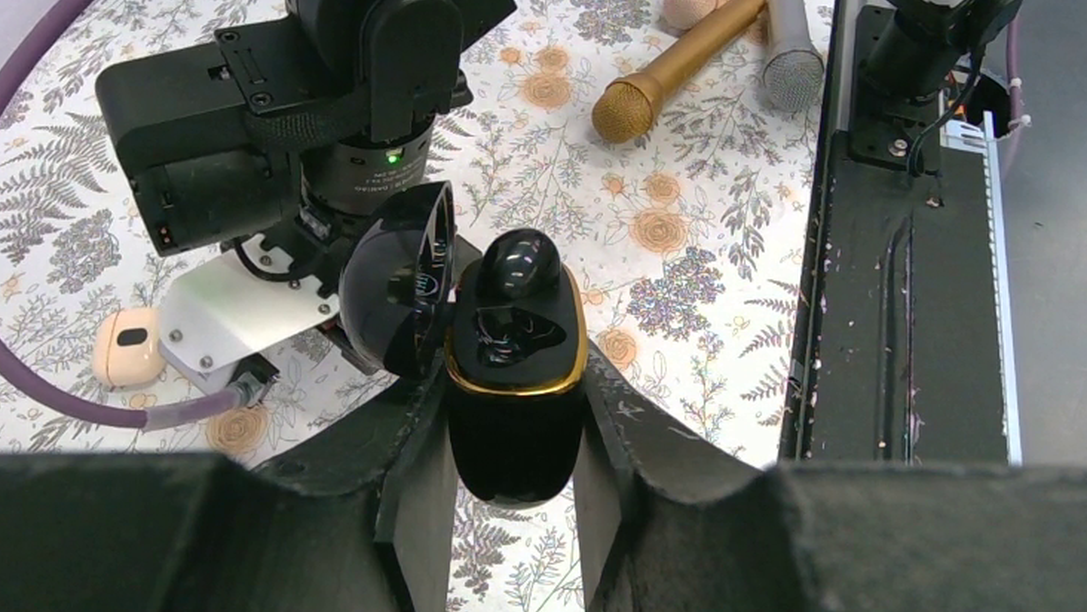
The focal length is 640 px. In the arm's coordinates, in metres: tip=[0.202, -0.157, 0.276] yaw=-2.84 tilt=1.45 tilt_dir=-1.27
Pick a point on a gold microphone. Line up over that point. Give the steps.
Gold microphone: at (637, 94)
Going straight down, the gripper lands at: (514, 351)
Gap right in the image ~ 0.088 m
Gap up in the image ~ 0.322 m
Image right, in the arm's axes = (cos(yaw), sin(yaw)) = (cos(-2.84), sin(-2.84)) = (-0.955, -0.297)
Image up, in the arm's axes = (-sin(yaw), cos(yaw)) = (0.297, -0.955)
Move = gap right * image right + gap up * image up = 0.088 * (-0.955, -0.297) + 0.322 * (0.297, -0.955) = (0.012, -0.334) m
New position = tip + move = (0.202, -0.157) + (0.012, -0.334) = (0.214, -0.491) m
Distance to move = sqrt(0.012**2 + (-0.334)**2) = 0.334 m
Lined up to begin with (within 0.02 m)? 0.334 >= 0.02, so no
